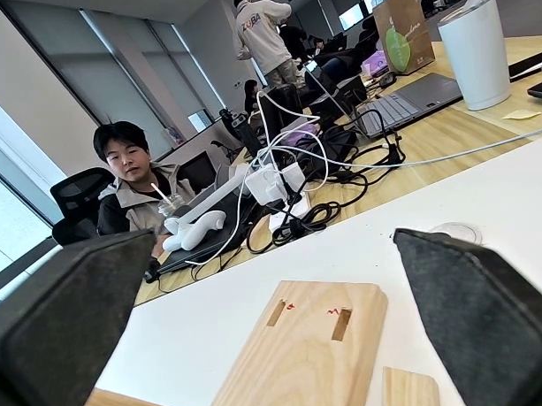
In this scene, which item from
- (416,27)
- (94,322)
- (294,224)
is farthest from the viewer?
(416,27)

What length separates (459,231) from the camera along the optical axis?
0.974 feet

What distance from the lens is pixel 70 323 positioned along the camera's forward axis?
58mm

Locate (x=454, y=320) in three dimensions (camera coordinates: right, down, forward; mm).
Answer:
(44, 28, 63)

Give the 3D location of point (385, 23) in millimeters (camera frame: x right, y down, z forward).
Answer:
(429, -672, 1050)

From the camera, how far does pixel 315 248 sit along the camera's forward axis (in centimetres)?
42.1

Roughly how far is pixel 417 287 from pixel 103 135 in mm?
1259

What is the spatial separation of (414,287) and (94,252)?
0.299ft

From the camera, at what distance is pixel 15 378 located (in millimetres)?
45

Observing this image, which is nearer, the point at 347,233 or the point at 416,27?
the point at 347,233

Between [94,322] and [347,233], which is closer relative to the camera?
[94,322]

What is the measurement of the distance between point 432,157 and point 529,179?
0.578ft

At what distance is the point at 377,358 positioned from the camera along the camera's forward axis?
233mm

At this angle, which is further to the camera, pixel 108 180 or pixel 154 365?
pixel 108 180

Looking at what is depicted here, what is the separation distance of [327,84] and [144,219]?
0.891m

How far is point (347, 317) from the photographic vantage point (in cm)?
25.7

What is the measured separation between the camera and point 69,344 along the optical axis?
5.7 centimetres

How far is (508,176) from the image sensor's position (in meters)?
0.324

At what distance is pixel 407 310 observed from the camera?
25.5 cm

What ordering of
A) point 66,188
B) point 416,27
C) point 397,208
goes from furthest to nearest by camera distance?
1. point 66,188
2. point 416,27
3. point 397,208

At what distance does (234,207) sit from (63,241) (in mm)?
936

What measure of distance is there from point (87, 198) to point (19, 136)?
0.515 m

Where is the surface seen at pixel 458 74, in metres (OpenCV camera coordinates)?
(0.351, -0.239, 0.515)
